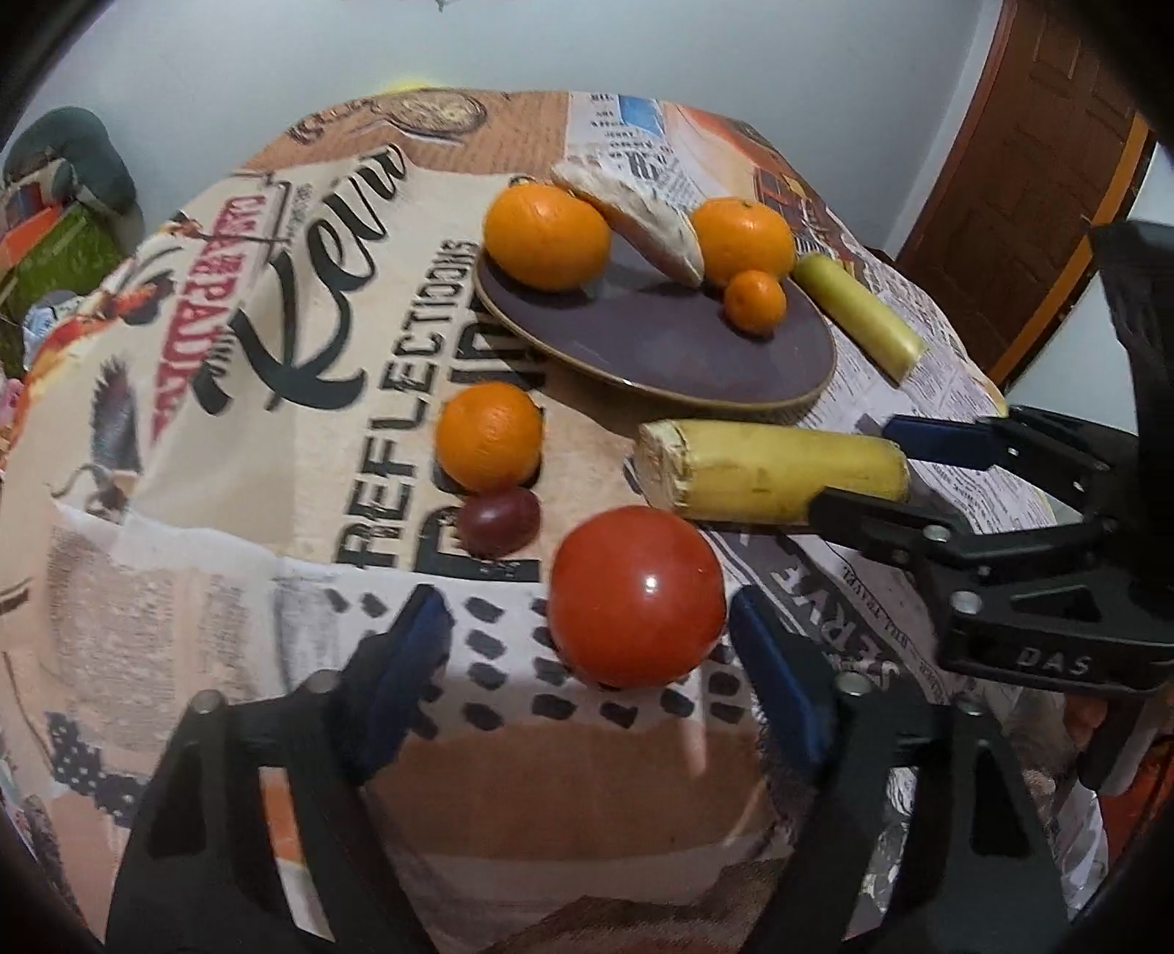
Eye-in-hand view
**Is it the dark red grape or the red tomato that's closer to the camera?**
red tomato

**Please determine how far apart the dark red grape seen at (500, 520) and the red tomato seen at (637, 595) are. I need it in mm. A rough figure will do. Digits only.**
54

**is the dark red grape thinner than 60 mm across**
Yes

